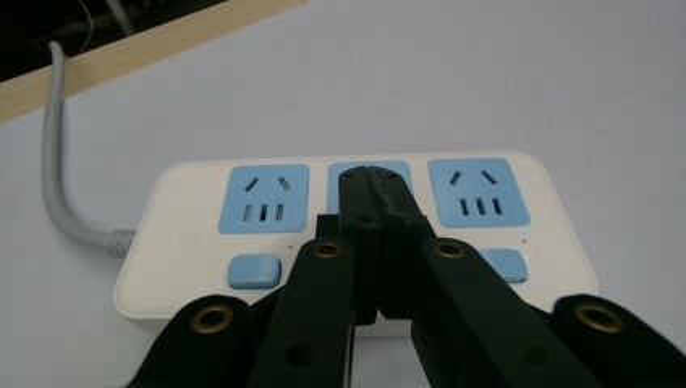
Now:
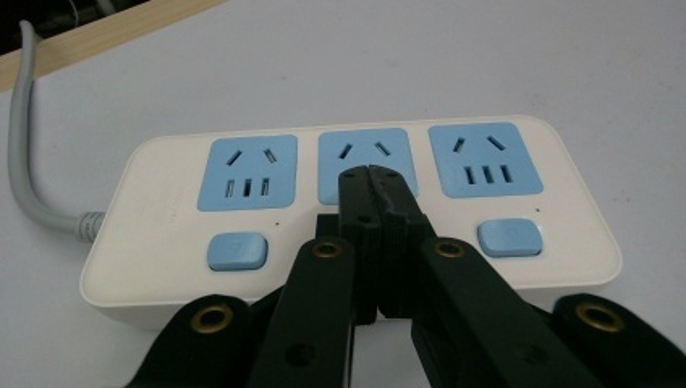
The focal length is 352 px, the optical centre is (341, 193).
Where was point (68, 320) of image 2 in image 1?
[97, 328]
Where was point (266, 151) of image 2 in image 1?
[280, 178]
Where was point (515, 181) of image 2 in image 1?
[505, 214]
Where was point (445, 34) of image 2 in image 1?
[447, 66]
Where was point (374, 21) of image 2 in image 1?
[381, 51]
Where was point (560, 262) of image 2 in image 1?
[542, 290]
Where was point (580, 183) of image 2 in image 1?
[563, 217]
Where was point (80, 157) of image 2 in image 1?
[106, 175]
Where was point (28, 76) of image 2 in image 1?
[58, 96]
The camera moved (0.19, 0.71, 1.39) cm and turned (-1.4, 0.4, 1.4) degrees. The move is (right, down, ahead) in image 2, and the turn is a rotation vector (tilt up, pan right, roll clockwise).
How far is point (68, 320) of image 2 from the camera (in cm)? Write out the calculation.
Same point in image 1: (97, 328)
Lens distortion: small
Corrected for the turn = (97, 328) rotated by (1.4, -0.4, -1.4) degrees = (99, 325)
Parallax in x = 99 − 68 = 31 px
Pixels from centre = 99 − 341 = -242 px
Depth = (focal length × move right − pixels from centre × move ahead) / parallax = (352 × 0.19 − (-242) × 1.39) / 31 = (66.88 − (-336.38)) / 31 = 403.26 / 31 = 13.0 cm
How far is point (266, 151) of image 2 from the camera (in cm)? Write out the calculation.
Same point in image 1: (280, 178)
Lens distortion: small
Corrected for the turn = (280, 178) rotated by (1.4, -0.4, -1.4) degrees = (277, 171)
Parallax in y = 171 − 151 = 20 px
Pixels from centre = 171 − 193 = -22 px
Depth = (focal length × move down − pixels from centre × move ahead) / parallax = (352 × 0.71 − (-22) × 1.39) / 20 = (249.92 − (-30.58)) / 20 = 280.5 / 20 = 14.0 cm
